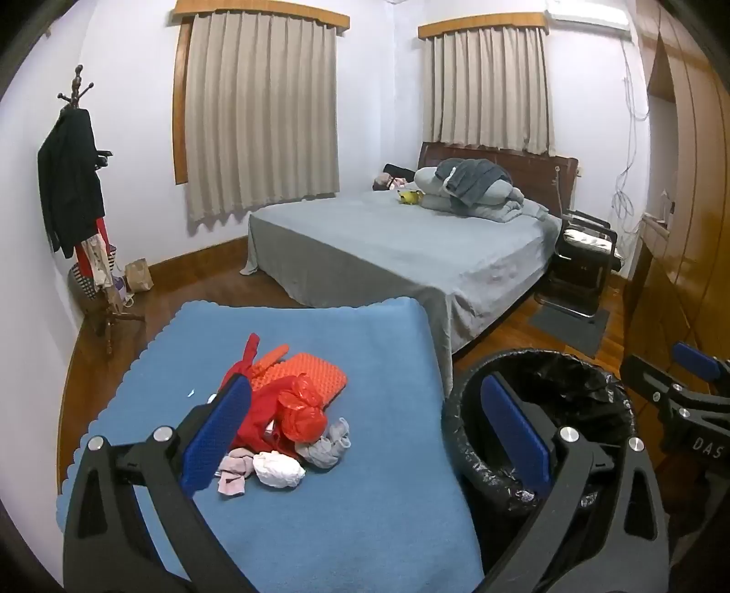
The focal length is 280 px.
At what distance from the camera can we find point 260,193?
2.35 m

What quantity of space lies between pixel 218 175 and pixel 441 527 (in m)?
2.60

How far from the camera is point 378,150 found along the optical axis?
315.0cm

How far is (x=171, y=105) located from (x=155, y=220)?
1014 millimetres

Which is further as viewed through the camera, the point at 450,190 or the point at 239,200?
the point at 239,200

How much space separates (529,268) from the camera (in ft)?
4.82

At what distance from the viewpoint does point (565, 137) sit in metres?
1.73

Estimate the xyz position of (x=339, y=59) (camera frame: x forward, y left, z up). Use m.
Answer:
(2.230, 0.305, 2.630)

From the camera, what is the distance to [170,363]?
0.45 metres

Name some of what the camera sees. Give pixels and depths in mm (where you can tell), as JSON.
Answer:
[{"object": "white crumpled wad", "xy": [278, 470], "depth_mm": 255}, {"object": "grey scrap", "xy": [328, 444], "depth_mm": 292}, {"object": "black chair", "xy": [583, 260], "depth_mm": 1353}, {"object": "red plastic bag", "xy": [298, 413], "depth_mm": 286}, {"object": "pink scrap", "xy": [232, 475], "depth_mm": 258}, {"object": "coat rack", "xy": [77, 93]}]

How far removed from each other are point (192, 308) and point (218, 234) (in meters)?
1.98

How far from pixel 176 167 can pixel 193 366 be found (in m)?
2.18

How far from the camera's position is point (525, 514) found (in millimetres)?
201

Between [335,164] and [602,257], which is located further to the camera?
[335,164]

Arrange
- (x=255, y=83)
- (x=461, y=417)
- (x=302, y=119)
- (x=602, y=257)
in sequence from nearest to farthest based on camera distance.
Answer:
(x=461, y=417), (x=602, y=257), (x=255, y=83), (x=302, y=119)

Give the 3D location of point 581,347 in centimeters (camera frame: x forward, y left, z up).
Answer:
(121.7, -119.0, -26.5)

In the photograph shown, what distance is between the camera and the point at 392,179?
3107 millimetres

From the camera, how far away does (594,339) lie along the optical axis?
1.26 m
